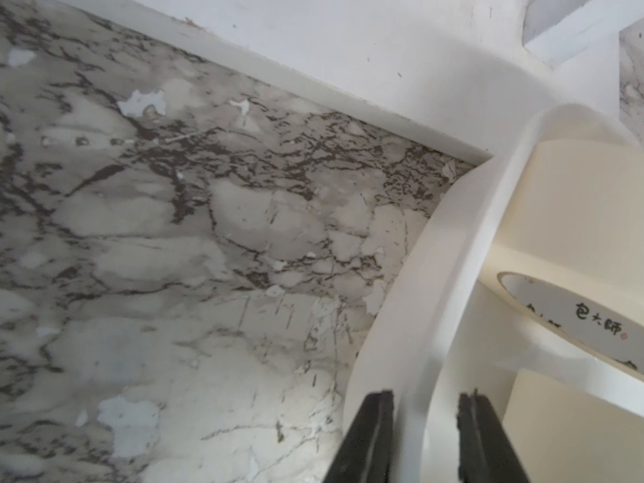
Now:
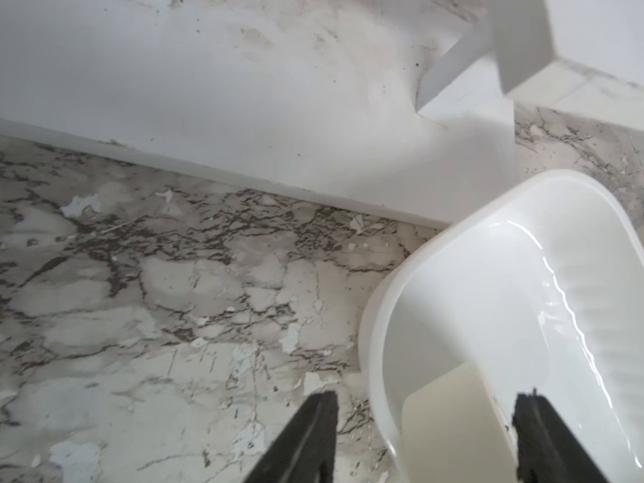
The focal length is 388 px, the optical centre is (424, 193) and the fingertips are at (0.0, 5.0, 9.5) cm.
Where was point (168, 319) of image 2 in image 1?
[240, 259]
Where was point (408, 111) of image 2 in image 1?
[514, 42]
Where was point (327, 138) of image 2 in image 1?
[428, 59]
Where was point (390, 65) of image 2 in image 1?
out of view
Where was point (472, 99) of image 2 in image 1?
[585, 40]
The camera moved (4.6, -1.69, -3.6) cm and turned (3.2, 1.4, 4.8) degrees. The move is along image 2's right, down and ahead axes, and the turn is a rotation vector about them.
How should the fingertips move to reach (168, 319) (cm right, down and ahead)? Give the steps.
Match in image 1: (240, 259)
Lens distortion: small
With the camera's turn undone = (240, 259) rotated by (-3.2, -1.4, -4.8) degrees = (233, 298)
Parallax in x = 233 - 168 = 65 px
Pixels from centre = 233 - 424 = -191 px
Depth = (focal length * move right - pixels from centre * move ahead) / parallax = (388 * 4.6 - (-191) * (-3.6)) / 65 = (1784.8 - 687.6) / 65 = 1097.2 / 65 = 16.9 cm
Right of the camera: about -11.2 cm
Down from the camera: about 5.1 cm
From the fingertips = (right, down, depth) - fingertips = (-11.2, 5.1, 16.9) - (0.0, 5.0, 9.5) = (-11.2, 0.1, 7.4) cm
Would closing now pinch that exact spot? no
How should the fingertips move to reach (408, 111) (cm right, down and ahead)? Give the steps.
Match in image 1: (514, 42)
Lens distortion: small
With the camera's turn undone = (514, 42) rotated by (-3.2, -1.4, -4.8) degrees = (491, 61)
Parallax in x = 491 - 408 = 83 px
Pixels from centre = 491 - 424 = 67 px
Depth = (focal length * move right - pixels from centre * move ahead) / parallax = (388 * 4.6 - 67 * (-3.6)) / 83 = (1784.8 - (-241.2)) / 83 = 2026 / 83 = 24.4 cm
Right of the camera: about -1.0 cm
Down from the camera: about -4.9 cm
From the fingertips = (right, down, depth) - fingertips = (-1.0, -4.9, 24.4) - (0.0, 5.0, 9.5) = (-1.0, -9.9, 14.9) cm
Would closing now pinch that exact spot? no
